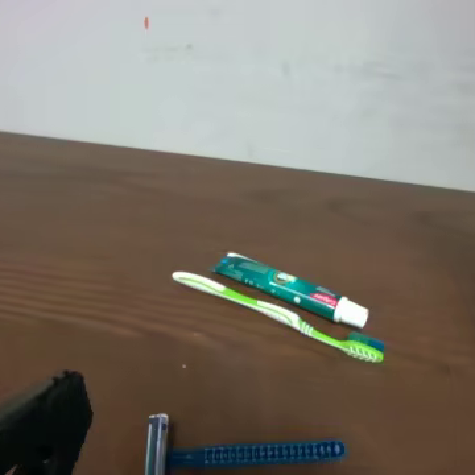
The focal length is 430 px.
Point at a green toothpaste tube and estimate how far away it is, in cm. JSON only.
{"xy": [300, 292], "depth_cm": 35.6}
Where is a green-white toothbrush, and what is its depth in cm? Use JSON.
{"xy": [362, 347], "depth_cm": 32.3}
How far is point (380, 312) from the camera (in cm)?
37.4
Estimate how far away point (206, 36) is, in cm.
53.4
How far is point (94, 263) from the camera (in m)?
0.385
